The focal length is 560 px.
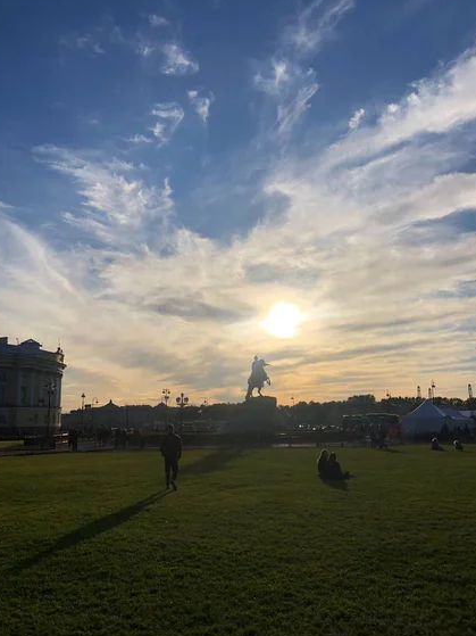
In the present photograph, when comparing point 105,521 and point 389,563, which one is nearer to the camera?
point 389,563

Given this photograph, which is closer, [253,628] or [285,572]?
[253,628]

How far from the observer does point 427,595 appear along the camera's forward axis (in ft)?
25.3

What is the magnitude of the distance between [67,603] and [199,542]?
10.4 ft

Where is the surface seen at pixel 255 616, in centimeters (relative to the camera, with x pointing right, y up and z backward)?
(21, -374, -711)

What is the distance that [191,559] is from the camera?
30.6 feet

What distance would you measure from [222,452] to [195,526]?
83.6 feet

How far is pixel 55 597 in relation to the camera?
25.4 feet

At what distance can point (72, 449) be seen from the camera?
41.8 meters

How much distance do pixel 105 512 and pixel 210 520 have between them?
276 cm

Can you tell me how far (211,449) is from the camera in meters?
40.0

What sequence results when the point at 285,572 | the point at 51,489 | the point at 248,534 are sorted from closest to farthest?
the point at 285,572, the point at 248,534, the point at 51,489

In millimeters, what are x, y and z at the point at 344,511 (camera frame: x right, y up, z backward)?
(2471, -4481, -13071)

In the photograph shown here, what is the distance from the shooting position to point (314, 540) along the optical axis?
34.0 ft

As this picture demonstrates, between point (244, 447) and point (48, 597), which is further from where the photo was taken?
point (244, 447)

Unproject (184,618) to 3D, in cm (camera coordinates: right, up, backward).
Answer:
(-67, -375, -707)

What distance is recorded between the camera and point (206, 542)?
33.7 feet

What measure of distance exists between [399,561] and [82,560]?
203 inches

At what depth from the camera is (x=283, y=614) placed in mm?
7126

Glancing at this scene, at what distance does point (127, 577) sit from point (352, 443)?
42.8 m

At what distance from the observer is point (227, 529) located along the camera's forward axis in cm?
1118

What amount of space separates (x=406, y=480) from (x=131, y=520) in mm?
10328

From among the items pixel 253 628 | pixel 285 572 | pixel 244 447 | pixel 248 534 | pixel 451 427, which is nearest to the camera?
pixel 253 628
